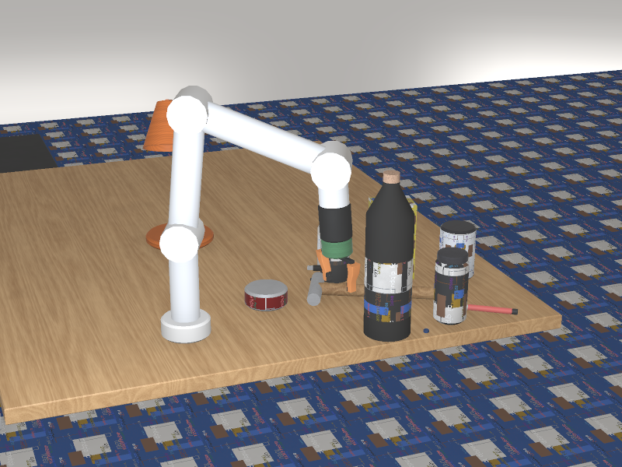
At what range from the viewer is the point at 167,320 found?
2073 mm

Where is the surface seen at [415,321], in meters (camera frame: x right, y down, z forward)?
(0.199, 0.168, 2.153)

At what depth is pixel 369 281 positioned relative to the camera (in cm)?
205.0

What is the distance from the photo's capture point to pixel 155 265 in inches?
94.87

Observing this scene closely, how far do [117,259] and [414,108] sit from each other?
446.7 centimetres

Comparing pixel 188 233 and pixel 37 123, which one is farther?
pixel 37 123

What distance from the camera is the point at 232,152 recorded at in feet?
10.499

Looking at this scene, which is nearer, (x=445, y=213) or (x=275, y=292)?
(x=275, y=292)

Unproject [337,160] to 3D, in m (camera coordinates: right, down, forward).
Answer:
(0.044, -0.124, 1.928)

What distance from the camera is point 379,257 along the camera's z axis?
201.8cm

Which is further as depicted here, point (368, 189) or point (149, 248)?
point (368, 189)

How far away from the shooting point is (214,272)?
7.805ft

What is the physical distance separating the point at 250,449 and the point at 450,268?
4.151 ft

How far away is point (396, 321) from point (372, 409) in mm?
1357

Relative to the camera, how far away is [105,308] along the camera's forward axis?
2.204m

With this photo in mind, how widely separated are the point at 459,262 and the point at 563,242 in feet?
8.799

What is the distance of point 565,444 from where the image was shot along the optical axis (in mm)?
3187
